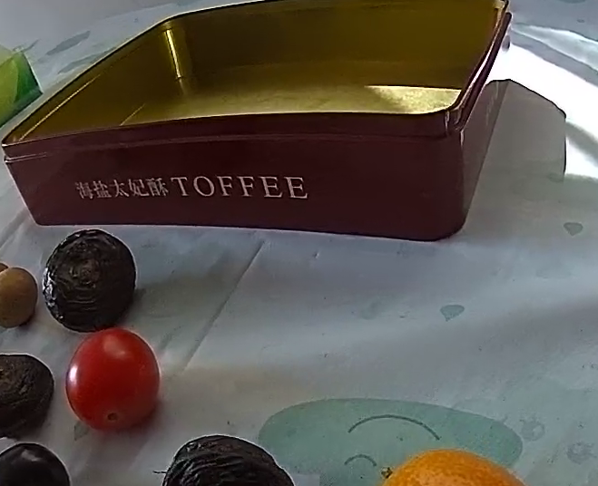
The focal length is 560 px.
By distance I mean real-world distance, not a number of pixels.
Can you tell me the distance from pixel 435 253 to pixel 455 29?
0.607 ft

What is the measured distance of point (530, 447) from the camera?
13.0cm

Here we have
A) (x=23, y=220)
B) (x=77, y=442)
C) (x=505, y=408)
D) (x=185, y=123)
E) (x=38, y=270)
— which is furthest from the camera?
(x=23, y=220)

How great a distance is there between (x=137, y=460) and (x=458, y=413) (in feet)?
0.319

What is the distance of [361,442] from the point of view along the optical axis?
0.143 meters

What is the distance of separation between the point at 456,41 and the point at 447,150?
17.2cm

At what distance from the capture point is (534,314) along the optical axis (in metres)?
0.165

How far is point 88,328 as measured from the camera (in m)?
0.201

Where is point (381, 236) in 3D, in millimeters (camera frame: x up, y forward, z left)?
(3, 208, -31)

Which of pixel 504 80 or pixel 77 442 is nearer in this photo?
pixel 77 442

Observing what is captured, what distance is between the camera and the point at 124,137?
0.224 metres

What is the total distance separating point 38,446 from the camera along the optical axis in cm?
14.9

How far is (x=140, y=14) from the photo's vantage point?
64.7 centimetres

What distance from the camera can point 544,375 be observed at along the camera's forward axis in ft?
0.480

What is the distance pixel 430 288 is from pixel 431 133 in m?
0.052

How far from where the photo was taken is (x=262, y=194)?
8.54 inches

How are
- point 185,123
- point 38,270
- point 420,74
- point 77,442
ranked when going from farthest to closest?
point 420,74 > point 38,270 > point 185,123 > point 77,442

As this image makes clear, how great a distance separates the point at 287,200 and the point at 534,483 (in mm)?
136

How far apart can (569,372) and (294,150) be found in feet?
0.391

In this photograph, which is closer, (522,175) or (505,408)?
(505,408)

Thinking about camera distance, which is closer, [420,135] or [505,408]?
[505,408]

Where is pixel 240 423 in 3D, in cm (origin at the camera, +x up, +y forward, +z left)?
(-5.2, 15.8, 1.8)

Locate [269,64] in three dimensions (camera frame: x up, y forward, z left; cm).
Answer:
(12.5, 37.9, 2.5)
